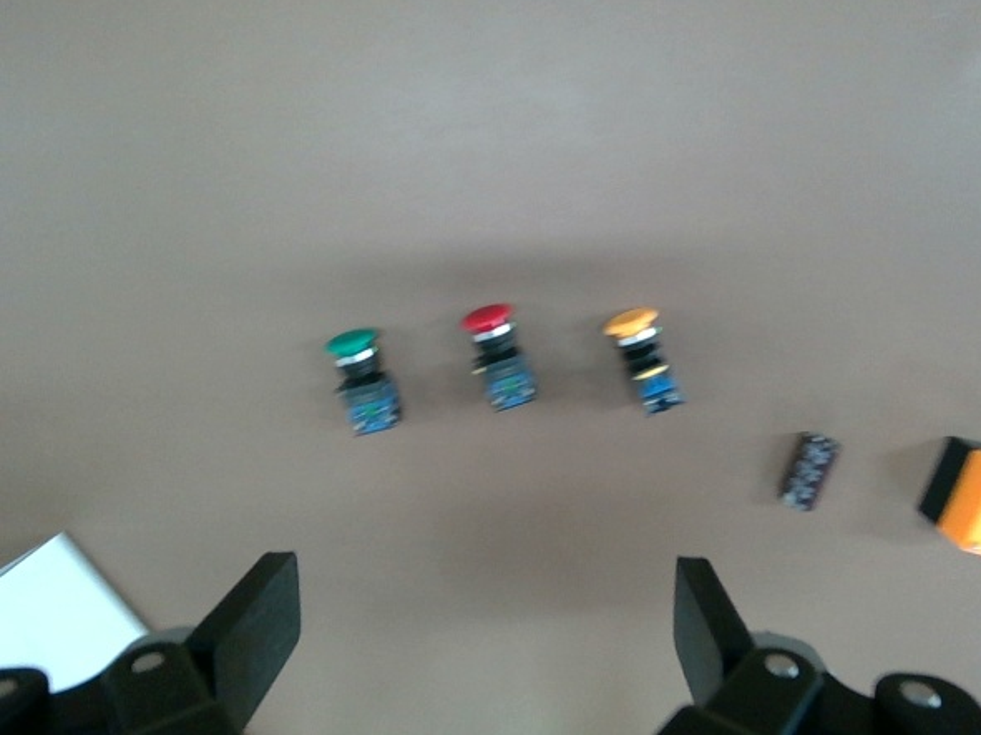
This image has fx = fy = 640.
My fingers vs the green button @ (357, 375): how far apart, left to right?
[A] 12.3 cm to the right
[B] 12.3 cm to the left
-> [B] 12.3 cm to the left
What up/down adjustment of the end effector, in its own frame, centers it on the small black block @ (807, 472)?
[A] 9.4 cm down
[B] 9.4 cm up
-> [A] 9.4 cm down
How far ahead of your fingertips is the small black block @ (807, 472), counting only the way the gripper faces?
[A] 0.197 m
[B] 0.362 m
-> [B] 0.362 m
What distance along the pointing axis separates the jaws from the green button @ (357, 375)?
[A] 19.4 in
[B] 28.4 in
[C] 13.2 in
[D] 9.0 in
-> [C] 13.2 in
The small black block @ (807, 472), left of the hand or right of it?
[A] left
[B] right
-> [B] right
